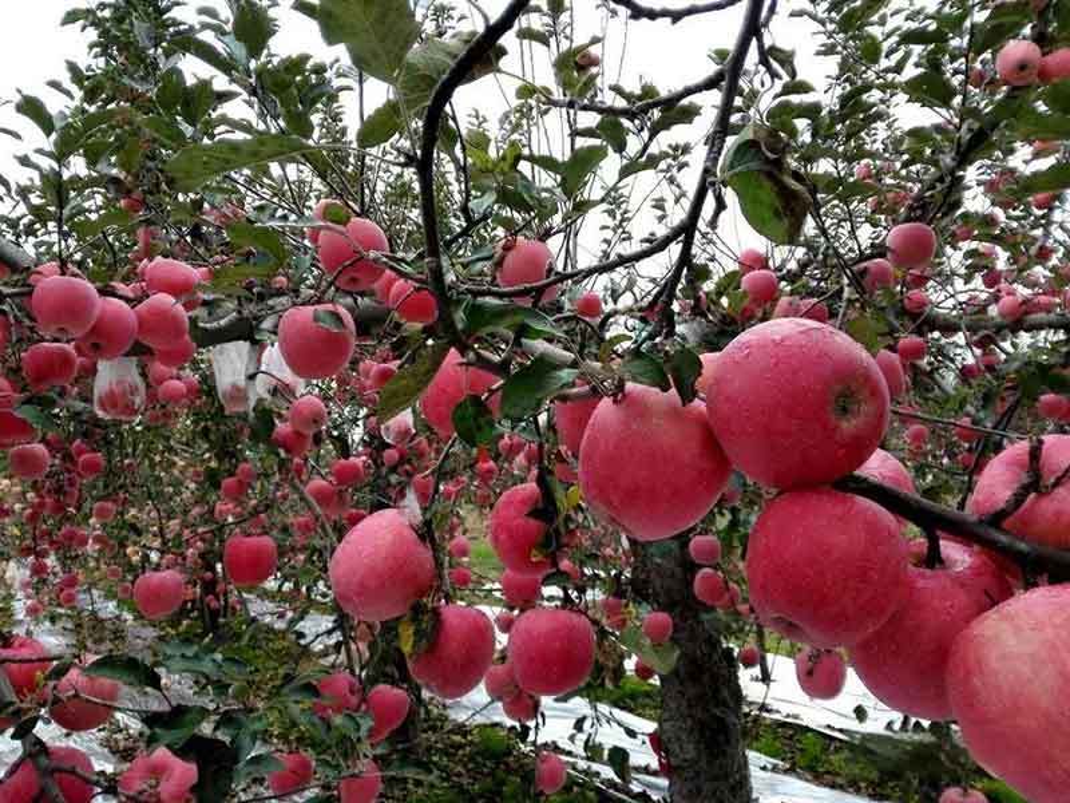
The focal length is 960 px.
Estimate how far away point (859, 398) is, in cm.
45.4
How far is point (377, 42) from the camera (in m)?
0.519
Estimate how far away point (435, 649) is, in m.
0.689
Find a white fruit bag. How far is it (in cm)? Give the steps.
Position in the image: (234, 375)
Edges: (232, 343), (238, 412)
Size in the image = sqrt((238 - 232)^2 + (412 - 343)^2) = 69 px
Actual size: about 8.8 cm
Distance = focal length * actual size / size in the image = 960 * 8.8 / 69 = 122.4 cm
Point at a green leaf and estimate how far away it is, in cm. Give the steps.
Position in the image: (232, 157)
Edges: (167, 171), (313, 145)
Size in the image = sqrt((313 - 167)^2 + (171 - 145)^2) = 148 px
Actual size: about 8.2 cm
Distance = focal length * actual size / size in the image = 960 * 8.2 / 148 = 53.2 cm
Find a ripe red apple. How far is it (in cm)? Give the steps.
Position in the image: (928, 629)
Edges: (884, 703), (974, 549)
Size in the image = sqrt((974 - 884)^2 + (703 - 549)^2) = 178 px
Actual size: about 8.2 cm
Distance = focal length * actual size / size in the image = 960 * 8.2 / 178 = 44.2 cm
